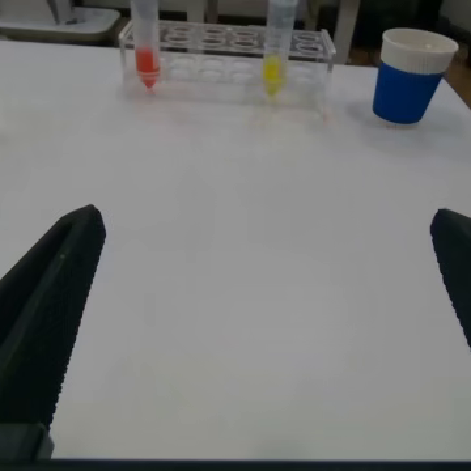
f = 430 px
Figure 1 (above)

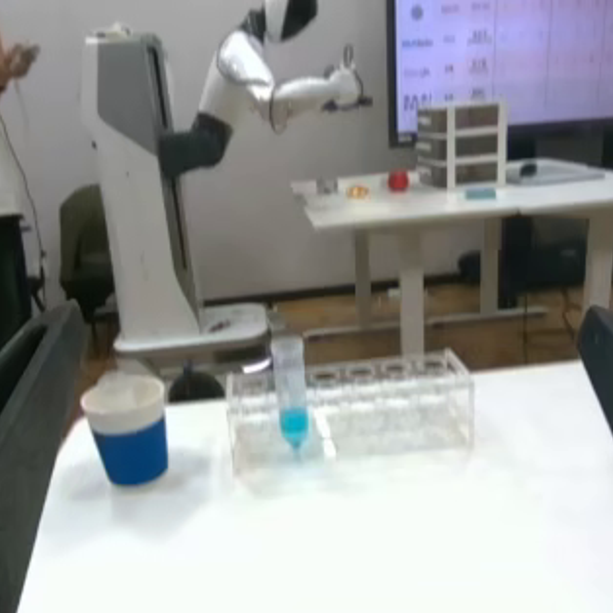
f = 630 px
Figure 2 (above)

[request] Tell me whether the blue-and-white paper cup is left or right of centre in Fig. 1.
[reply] right
